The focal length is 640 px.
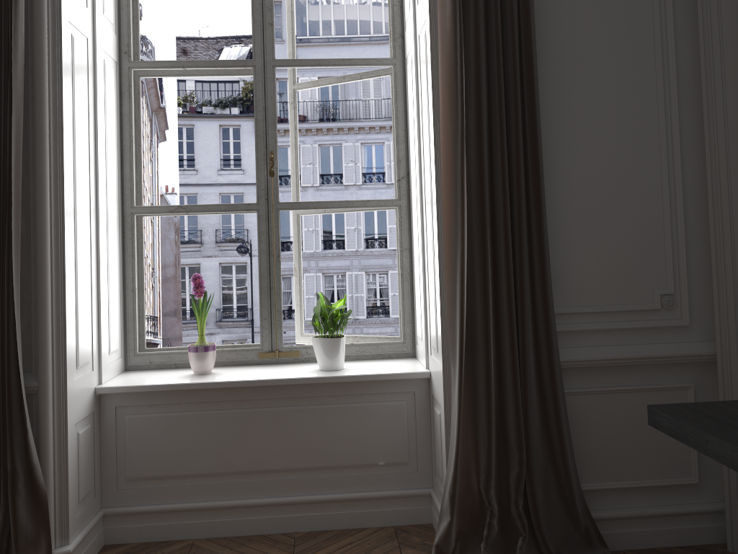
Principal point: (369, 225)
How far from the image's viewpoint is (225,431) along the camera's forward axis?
286 cm

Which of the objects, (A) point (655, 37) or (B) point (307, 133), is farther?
(B) point (307, 133)

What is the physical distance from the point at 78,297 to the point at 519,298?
1.78 metres

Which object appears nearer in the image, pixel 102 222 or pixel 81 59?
pixel 81 59

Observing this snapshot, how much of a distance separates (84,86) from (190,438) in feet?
5.29

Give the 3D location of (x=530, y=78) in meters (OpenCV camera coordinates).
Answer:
(0.64, -0.58, 2.53)

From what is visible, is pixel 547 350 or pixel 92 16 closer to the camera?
pixel 547 350

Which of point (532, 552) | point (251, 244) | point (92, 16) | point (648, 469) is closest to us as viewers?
point (532, 552)

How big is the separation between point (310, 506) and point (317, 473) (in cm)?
14

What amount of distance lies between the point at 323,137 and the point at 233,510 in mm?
3942

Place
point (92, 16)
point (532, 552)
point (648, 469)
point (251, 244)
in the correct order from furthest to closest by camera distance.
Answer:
point (251, 244) > point (92, 16) > point (648, 469) > point (532, 552)

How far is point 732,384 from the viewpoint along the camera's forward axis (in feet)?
8.26

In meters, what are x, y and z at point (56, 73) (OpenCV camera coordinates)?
(-1.23, -0.60, 2.52)

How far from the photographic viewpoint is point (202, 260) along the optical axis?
19.6 feet

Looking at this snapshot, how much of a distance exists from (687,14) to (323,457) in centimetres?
251

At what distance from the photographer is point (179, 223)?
5.93 metres

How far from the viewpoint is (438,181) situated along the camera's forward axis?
261cm

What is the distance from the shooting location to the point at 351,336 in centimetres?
354

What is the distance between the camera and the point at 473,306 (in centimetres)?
249

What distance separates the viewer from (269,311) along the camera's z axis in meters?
3.20

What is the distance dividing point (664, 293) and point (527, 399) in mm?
770

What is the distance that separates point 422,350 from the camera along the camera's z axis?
9.93 feet

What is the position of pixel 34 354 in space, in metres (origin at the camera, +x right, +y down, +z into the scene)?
(-1.29, 0.50, 2.47)
